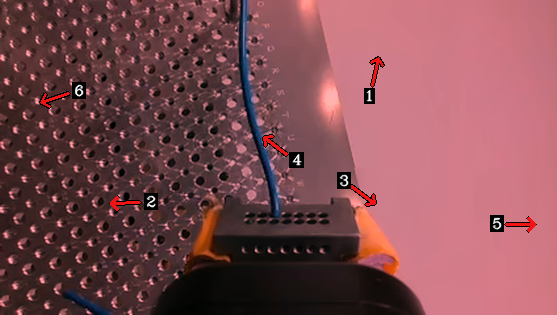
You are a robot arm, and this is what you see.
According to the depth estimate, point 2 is 32 cm from the camera.
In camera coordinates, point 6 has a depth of 32 cm.
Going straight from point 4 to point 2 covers 13 cm.
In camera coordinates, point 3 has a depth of 35 cm.
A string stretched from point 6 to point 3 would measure 29 cm.
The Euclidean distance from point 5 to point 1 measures 20 cm.
